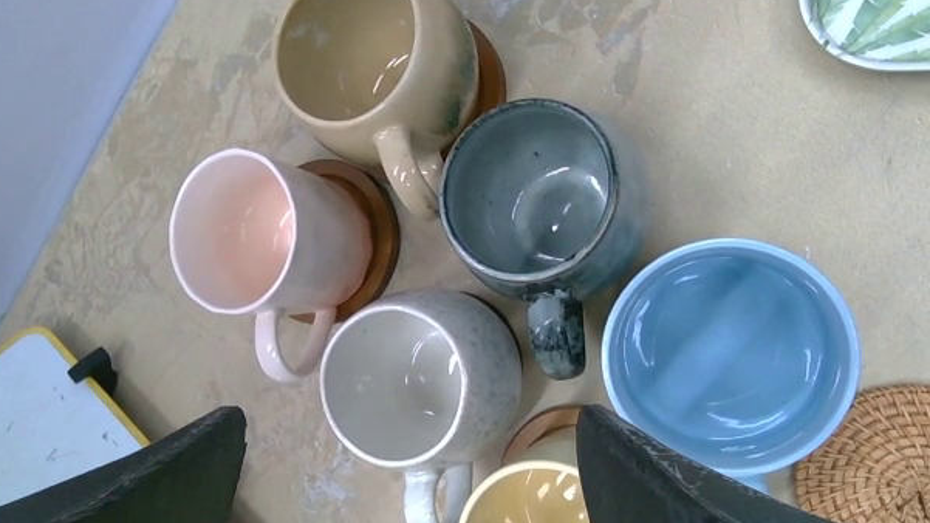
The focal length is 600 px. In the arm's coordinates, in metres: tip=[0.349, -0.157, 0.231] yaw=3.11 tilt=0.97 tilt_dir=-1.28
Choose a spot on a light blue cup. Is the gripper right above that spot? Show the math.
Light blue cup: pixel (732, 352)
Where the gripper would land: (583, 384)
Error right in the picture ~ 0.077 m
Error up in the picture ~ 0.017 m
Picture right, in the arm's axes = (cos(yaw), sin(yaw)) = (cos(3.11), sin(3.11)) = (-1.000, 0.032)
Picture up, in the arm's axes = (-sin(yaw), cos(yaw)) = (-0.032, -1.000)
Move = error right * picture right + error up * picture up = 0.077 * (-1.000, 0.032) + 0.017 * (-0.032, -1.000) = (-0.078, -0.015) m
New position = tip + move = (0.349, -0.157) + (-0.078, -0.015) = (0.271, -0.172) m
Distance to move = sqrt((-0.078)**2 + (-0.015)**2) = 0.079 m
Lined up (within 0.02 m)? 0.079 >= 0.02, so no
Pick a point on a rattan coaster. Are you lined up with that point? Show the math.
Rattan coaster: pixel (865, 481)
Where the gripper would land: (583, 384)
Error right in the picture ~ 0.132 m
Error up in the picture ~ -0.044 m
Picture right, in the arm's axes = (cos(yaw), sin(yaw)) = (cos(3.11), sin(3.11)) = (-1.000, 0.032)
Picture up, in the arm's axes = (-sin(yaw), cos(yaw)) = (-0.032, -1.000)
Move = error right * picture right + error up * picture up = 0.132 * (-1.000, 0.032) + (-0.044) * (-0.032, -1.000) = (-0.131, 0.048) m
New position = tip + move = (0.349, -0.157) + (-0.131, 0.048) = (0.218, -0.109) m
Distance to move = sqrt((-0.131)**2 + 0.048**2) = 0.140 m
Lined up (within 0.02 m)? 0.140 >= 0.02, so no
